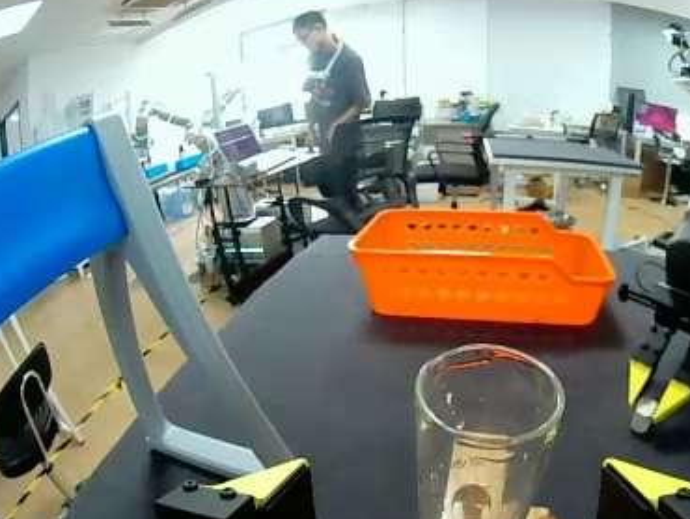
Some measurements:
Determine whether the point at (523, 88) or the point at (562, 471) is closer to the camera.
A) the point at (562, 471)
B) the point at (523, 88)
A
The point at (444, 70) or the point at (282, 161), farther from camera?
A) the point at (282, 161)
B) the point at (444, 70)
B
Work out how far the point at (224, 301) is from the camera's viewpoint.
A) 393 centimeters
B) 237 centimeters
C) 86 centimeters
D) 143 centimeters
B
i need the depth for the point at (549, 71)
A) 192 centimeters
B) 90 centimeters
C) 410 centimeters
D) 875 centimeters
C
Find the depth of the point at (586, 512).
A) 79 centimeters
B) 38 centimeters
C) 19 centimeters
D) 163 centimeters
C
